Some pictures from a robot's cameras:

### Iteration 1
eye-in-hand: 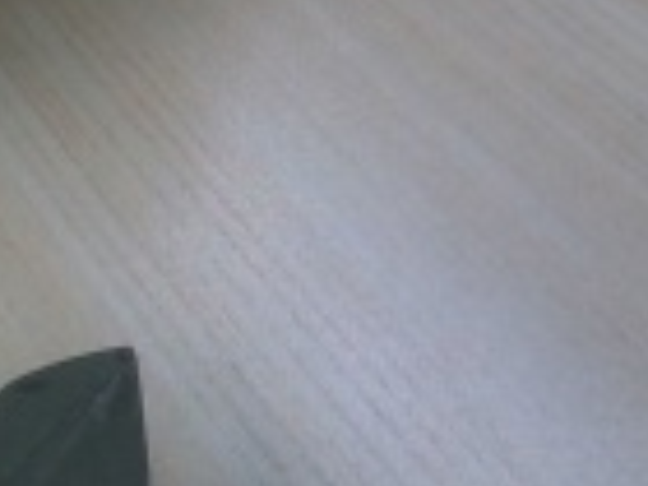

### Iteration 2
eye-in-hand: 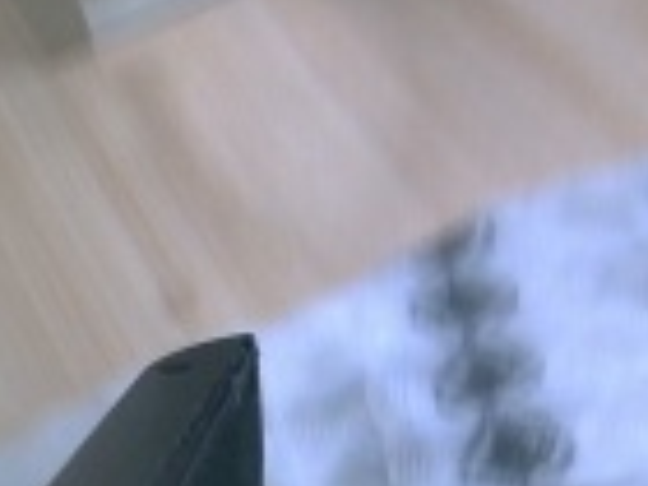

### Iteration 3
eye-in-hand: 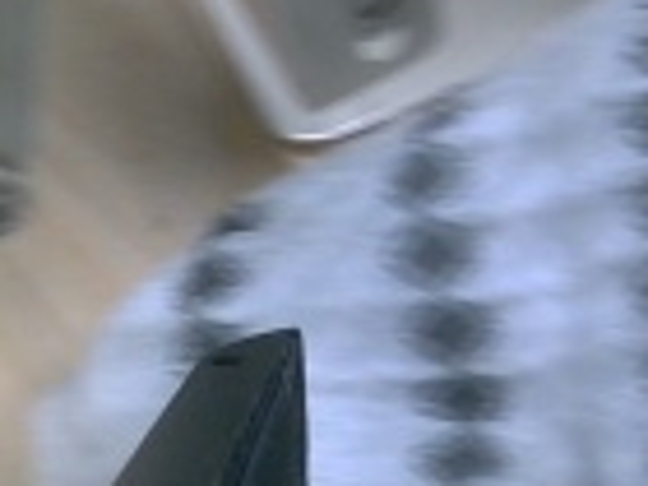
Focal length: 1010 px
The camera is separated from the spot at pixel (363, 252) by 15.0 cm.
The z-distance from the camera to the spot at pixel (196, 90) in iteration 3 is 19.4 cm.
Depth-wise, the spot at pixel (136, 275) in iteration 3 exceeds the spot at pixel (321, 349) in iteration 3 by 2.9 cm.
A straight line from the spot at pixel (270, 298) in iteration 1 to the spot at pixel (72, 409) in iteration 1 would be 4.4 cm long.
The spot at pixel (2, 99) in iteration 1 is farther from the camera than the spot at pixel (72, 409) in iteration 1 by 6.4 cm.
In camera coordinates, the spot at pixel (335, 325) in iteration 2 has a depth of 14.5 cm.
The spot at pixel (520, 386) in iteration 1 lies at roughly 10.9 cm from the camera.
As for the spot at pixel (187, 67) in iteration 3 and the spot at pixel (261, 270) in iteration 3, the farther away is the spot at pixel (187, 67) in iteration 3.
